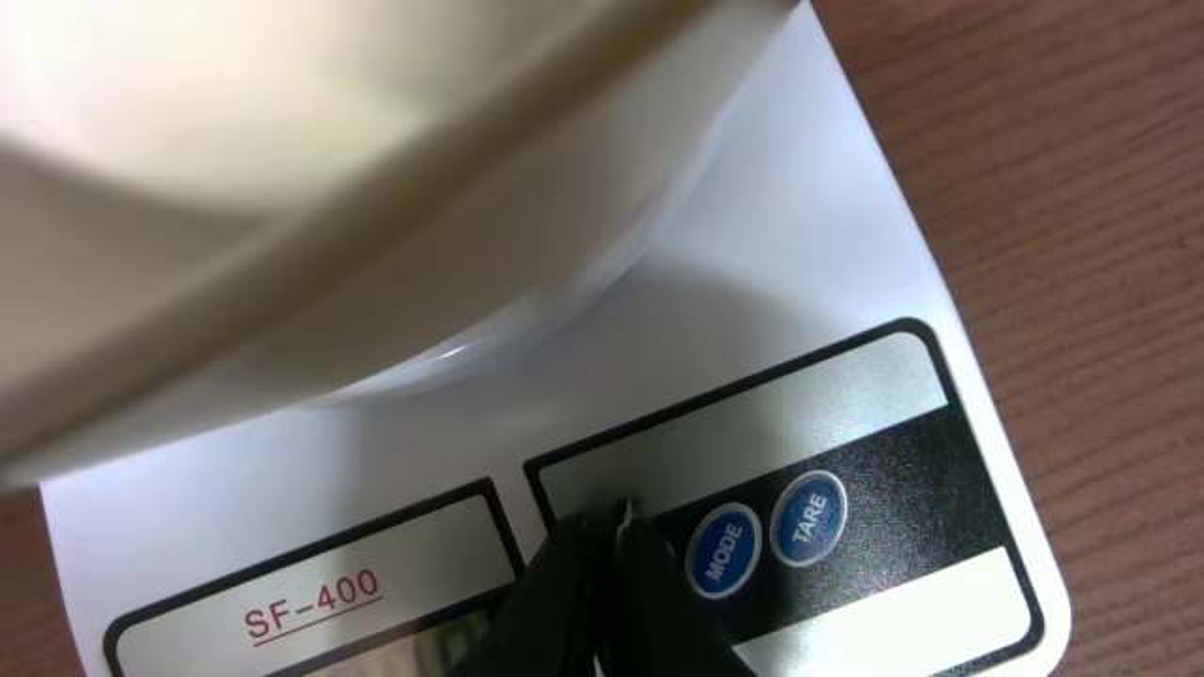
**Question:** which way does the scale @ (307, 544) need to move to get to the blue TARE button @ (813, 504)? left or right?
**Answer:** right

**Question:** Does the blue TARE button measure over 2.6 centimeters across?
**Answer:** no

